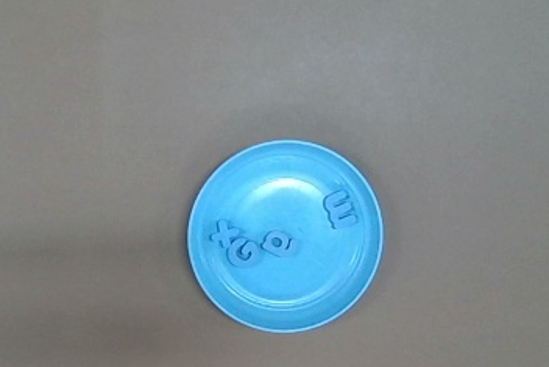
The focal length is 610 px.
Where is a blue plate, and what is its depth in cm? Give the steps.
Location: (286, 216)
Opposite edges: (187, 236), (382, 236)
Span in pixels = 382 − 187 = 195 px
Physical span ≈ 19.8 cm
Depth = focal length × physical span / span in pixels = 610 × 19.8 / 195 = 61.9 cm
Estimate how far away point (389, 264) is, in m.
0.639
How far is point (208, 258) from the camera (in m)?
0.626
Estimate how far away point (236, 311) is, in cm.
63.2
